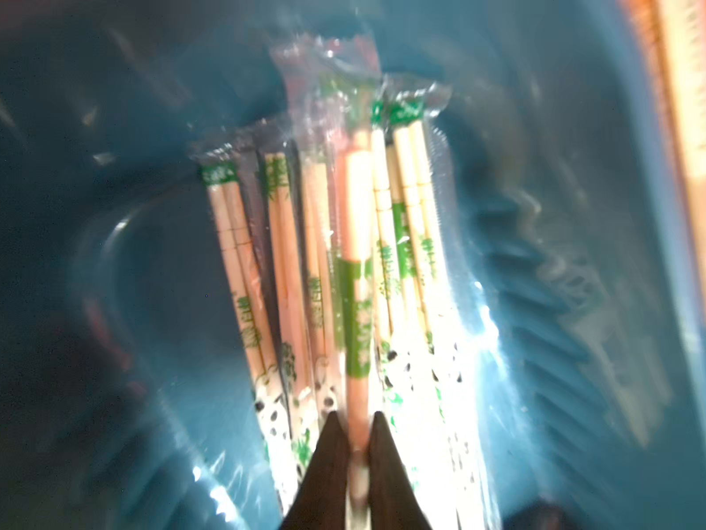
> Tell me the distance from the camera to point (x=387, y=355).
approx. 0.112 metres
> Taking 0.2 metres as the threshold, is point (x=607, y=346) beyond it from the camera?
no
> Of the two, point (x=296, y=306) and point (x=506, y=492), which one is farther back?
point (x=506, y=492)
> From this vantage point, how far off is point (x=636, y=22)?
approx. 0.114 metres
> What is the true 3D distance from point (x=644, y=25) to point (x=506, y=492)?
approx. 0.194 metres
> Distance of point (x=603, y=464) from the lens?
approx. 0.110 metres
> Quick check: how far is point (x=387, y=355) from point (x=296, y=306)?
approx. 0.038 metres
> Estimate the real-world distance between point (x=603, y=464) and point (x=607, y=346).
approx. 0.053 metres
